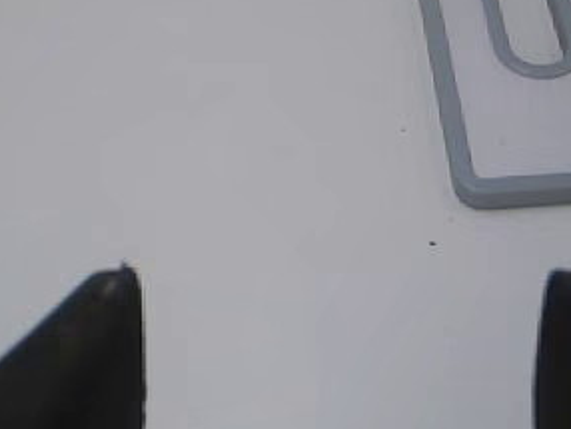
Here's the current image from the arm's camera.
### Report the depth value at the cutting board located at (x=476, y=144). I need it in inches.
About 15.9 in from the camera.

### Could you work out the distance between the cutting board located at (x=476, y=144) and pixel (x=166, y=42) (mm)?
The distance is about 152 mm.

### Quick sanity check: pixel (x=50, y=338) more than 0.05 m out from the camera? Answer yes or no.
yes

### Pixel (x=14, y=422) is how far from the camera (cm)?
Approximately 8.7 cm.

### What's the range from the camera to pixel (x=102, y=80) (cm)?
Looks like 44.4 cm.

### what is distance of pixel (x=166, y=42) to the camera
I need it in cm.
Looks like 45.3 cm.

